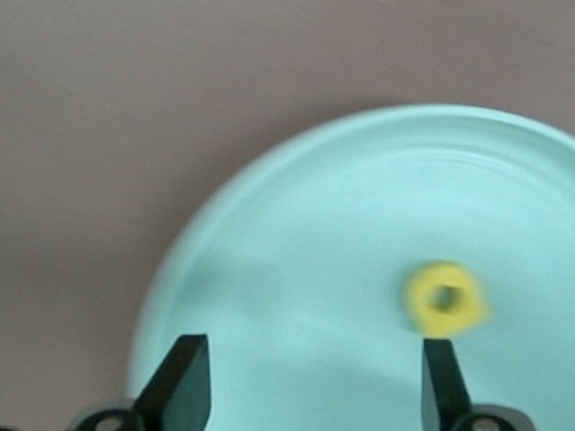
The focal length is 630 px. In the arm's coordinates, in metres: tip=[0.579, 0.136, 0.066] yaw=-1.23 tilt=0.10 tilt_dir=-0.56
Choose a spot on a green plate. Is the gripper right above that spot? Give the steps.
Green plate: at (293, 265)
Going straight down, the gripper lands at: (314, 297)
Error right in the image: about -0.007 m
Error up in the image: about 0.013 m
Image right, in the arm's axes = (cos(yaw), sin(yaw)) = (cos(-1.23), sin(-1.23)) = (0.334, -0.942)
Image up, in the arm's axes = (-sin(yaw), cos(yaw)) = (0.942, 0.334)
Move = error right * image right + error up * image up = -0.007 * (0.334, -0.942) + 0.013 * (0.942, 0.334) = (0.010, 0.011) m
Target = tip + move = (0.579, 0.136) + (0.010, 0.011) = (0.589, 0.147) m
Length of the move = sqrt(0.010^2 + 0.011^2) = 0.015 m
Lined up (within 0.02 m)? 0.015 < 0.02, so yes
